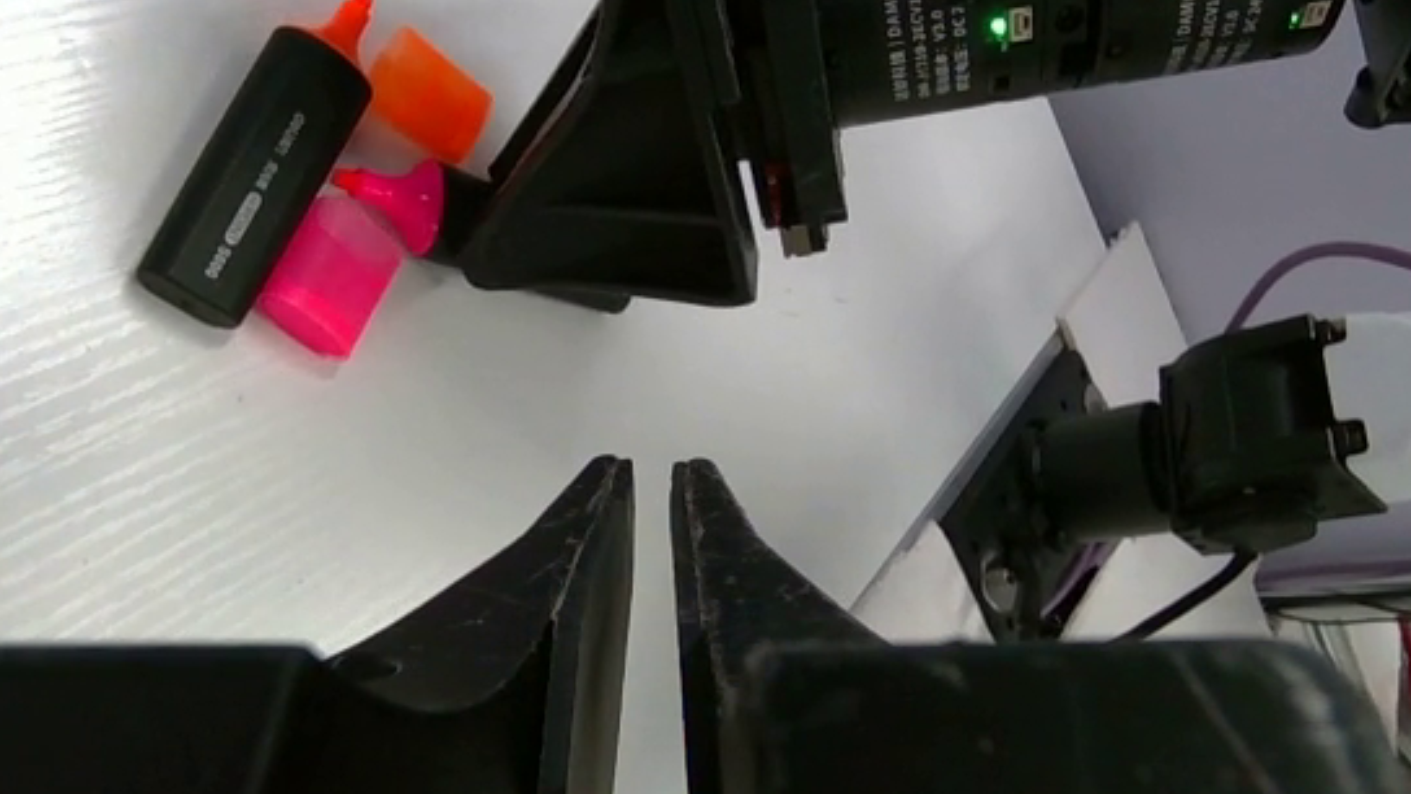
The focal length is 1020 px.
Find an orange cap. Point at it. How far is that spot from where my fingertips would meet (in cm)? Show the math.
Where the fingertips would meet: pixel (649, 475), depth ≈ 14.9 cm
Orange cap: pixel (426, 97), depth ≈ 27.1 cm
Forward = object depth - fingertip depth = 27.1 - 14.9 = 12.2 cm
Right of the fingertips ≈ -6.5 cm
Down from the fingertips ≈ -8.8 cm
Distance = sqrt(forward^2 + right^2 + down^2) = sqrt(12.2^2 + (-6.5)^2 + (-8.8)^2) = 16.4 cm
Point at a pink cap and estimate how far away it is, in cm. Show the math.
Position in the image: (333, 273)
Edges: (296, 338), (367, 214)
Apparent span = sqrt((367 - 296)^2 + (338 - 214)^2) = 143 px
Physical span ≈ 3.6 cm
Depth = focal length * physical span / apparent span = 1020 * 3.6 / 143 = 25.7 cm
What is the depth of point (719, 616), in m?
0.086
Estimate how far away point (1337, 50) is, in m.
0.611
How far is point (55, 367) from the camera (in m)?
0.201
